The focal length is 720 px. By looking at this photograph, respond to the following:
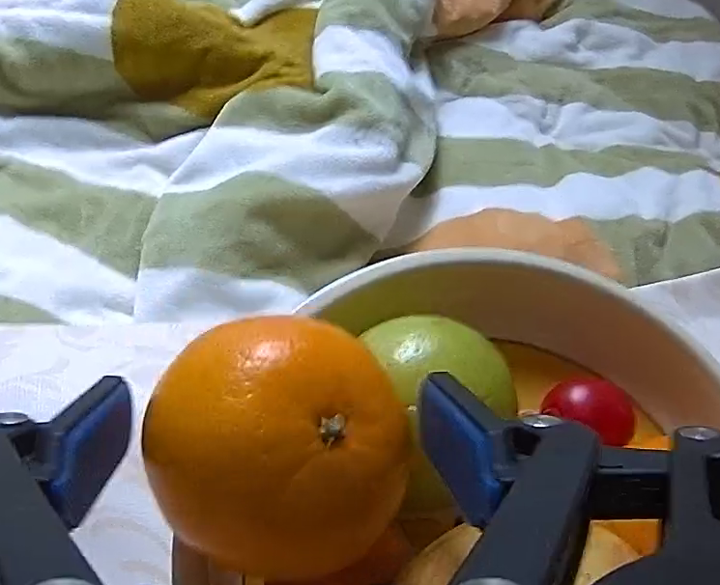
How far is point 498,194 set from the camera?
0.555 metres

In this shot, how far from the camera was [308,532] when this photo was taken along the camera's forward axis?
12.8cm

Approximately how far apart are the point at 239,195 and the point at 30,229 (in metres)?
0.142

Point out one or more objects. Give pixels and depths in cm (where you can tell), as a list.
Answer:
- cream bowl (645, 316): 23.7 cm
- small red fruit (589, 407)
- green apple (446, 354): 18.6 cm
- orange (277, 446): 12.4 cm

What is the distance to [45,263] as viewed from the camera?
1.351 ft

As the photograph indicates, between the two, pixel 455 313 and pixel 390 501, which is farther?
pixel 455 313

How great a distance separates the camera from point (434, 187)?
0.558 meters

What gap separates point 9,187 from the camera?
45.4cm

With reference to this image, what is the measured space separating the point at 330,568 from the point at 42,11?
1.717 ft

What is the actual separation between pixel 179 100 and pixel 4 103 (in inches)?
5.48

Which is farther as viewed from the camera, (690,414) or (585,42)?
(585,42)

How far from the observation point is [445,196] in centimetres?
55.2

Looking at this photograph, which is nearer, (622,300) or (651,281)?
(622,300)

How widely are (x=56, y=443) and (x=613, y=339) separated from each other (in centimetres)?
19.4

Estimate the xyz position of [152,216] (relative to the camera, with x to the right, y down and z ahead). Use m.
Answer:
(-0.138, -0.050, 0.463)

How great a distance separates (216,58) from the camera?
1.737 feet

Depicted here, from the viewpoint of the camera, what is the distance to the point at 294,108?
0.484 meters

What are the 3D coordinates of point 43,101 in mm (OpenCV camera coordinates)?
(-243, -145, 503)
